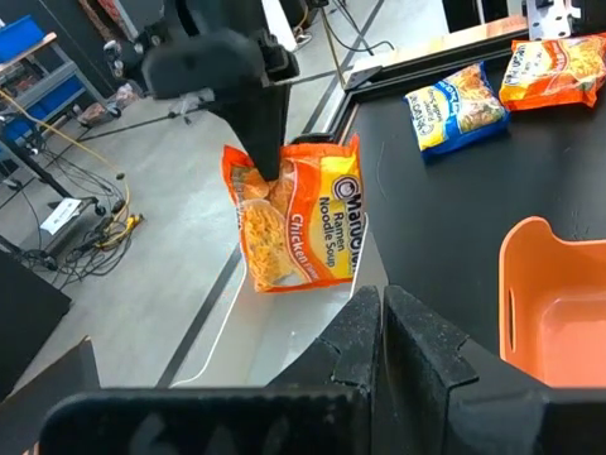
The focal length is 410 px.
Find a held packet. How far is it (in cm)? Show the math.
Position in the image: (296, 215)
Opposite edges: (289, 144), (299, 289)
Span in pixels = sqrt((299 - 289)^2 + (289 - 144)^2) = 145 px
Actual span: about 12.3 cm
Depth = focal length * actual span / span in pixels = 410 * 12.3 / 145 = 34.8 cm
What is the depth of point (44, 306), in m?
2.212
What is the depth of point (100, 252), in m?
2.669
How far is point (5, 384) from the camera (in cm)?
201.9
